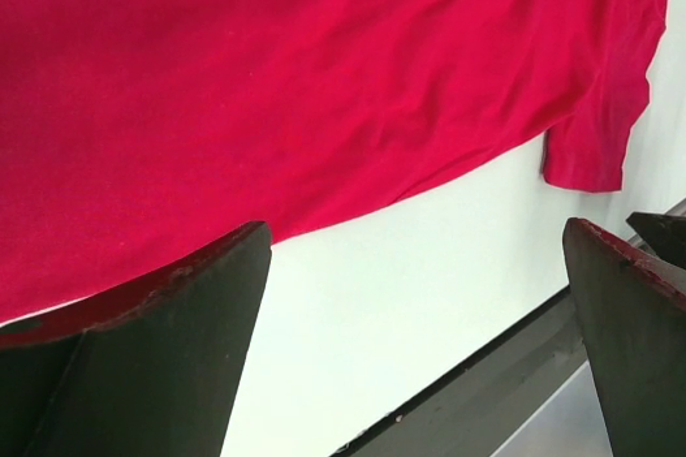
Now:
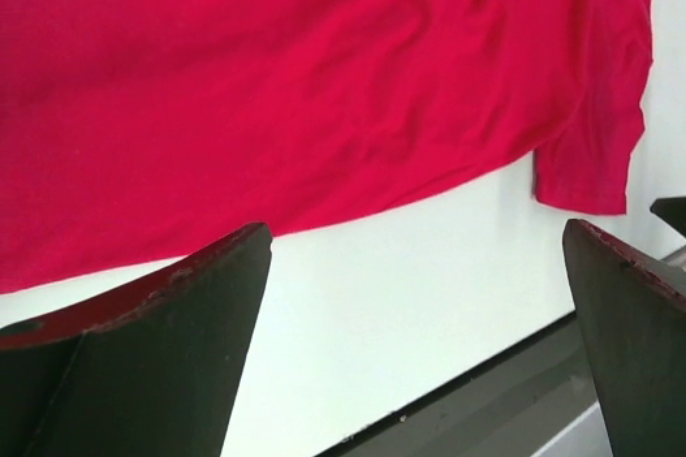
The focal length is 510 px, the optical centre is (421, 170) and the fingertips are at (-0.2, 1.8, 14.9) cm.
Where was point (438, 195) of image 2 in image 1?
[451, 182]
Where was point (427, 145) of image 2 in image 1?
[447, 125]
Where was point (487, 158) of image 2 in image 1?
[504, 138]
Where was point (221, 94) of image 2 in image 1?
[216, 66]
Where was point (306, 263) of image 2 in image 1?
[308, 268]
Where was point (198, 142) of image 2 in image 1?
[185, 130]
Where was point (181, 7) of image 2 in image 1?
out of view
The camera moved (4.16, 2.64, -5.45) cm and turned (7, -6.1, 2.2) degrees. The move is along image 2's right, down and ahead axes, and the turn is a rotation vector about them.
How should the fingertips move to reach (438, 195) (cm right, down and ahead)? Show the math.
Same point in image 1: (451, 182)
Lens distortion: small
With the camera's turn undone = (451, 182) rotated by (-7, 6.1, -2.2) degrees = (508, 243)
Parallax in x = 508 - 438 = 70 px
Pixels from centre = 508 - 421 = 87 px
Depth = (focal length · move right - pixels from centre · move ahead) / parallax = (510 · 4.16 - 87 · (-5.45)) / 70 = (2121.6 - (-474.15)) / 70 = 2595.75 / 70 = 37.1 cm
Right of the camera = (x - centre x) · depth / focal length = (438 - 421) · 37.1 / 510 = 1.2 cm
Down from the camera = (y - centre y) · depth / focal length = (195 - 170) · 37.1 / 510 = 1.8 cm
From the fingertips = (right, down, depth) - fingertips = (1.2, 1.8, 37.1) - (-0.2, 1.8, 14.9) = (1.4, 0.0, 22.2) cm
If I closed now, would that point be between the fingertips? no
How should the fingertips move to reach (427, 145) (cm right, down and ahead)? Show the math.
Same point in image 1: (447, 125)
Lens distortion: small
With the camera's turn undone = (447, 125) rotated by (-7, 6.1, -2.2) degrees = (501, 185)
Parallax in x = 501 - 427 = 74 px
Pixels from centre = 501 - 421 = 80 px
Depth = (focal length · move right - pixels from centre · move ahead) / parallax = (510 · 4.16 - 80 · (-5.45)) / 74 = (2121.6 - (-436)) / 74 = 2557.6 / 74 = 34.6 cm
Right of the camera = (x - centre x) · depth / focal length = (427 - 421) · 34.6 / 510 = 0.4 cm
Down from the camera = (y - centre y) · depth / focal length = (145 - 170) · 34.6 / 510 = -1.7 cm
From the fingertips = (right, down, depth) - fingertips = (0.4, -1.7, 34.6) - (-0.2, 1.8, 14.9) = (0.6, -3.5, 19.7) cm
If I closed now, would that point be between the fingertips? no
